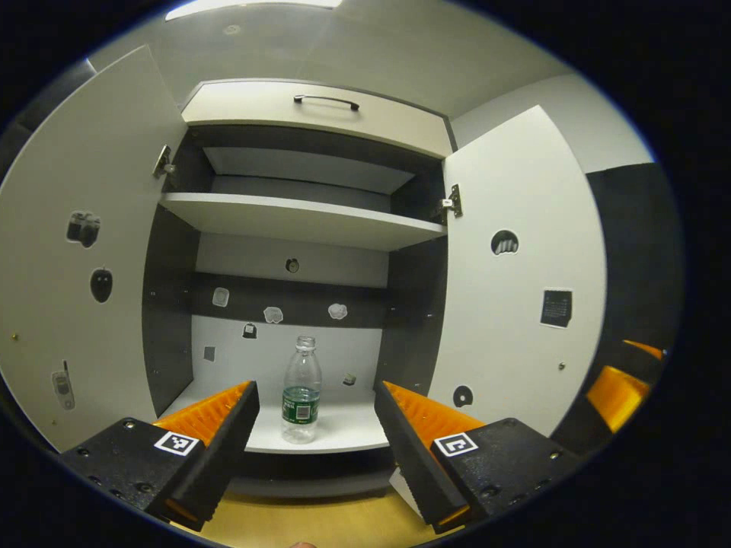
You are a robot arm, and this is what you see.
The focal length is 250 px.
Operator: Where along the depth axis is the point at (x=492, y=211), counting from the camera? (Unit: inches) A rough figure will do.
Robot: 12 inches
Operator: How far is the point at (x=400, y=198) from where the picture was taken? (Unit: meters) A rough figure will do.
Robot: 0.57 meters
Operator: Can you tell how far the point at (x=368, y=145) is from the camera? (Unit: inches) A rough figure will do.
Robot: 15 inches
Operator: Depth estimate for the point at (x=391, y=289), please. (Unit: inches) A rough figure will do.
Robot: 23 inches
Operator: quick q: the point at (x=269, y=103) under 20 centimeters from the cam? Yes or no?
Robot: No
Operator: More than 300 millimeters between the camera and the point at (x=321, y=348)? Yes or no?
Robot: Yes
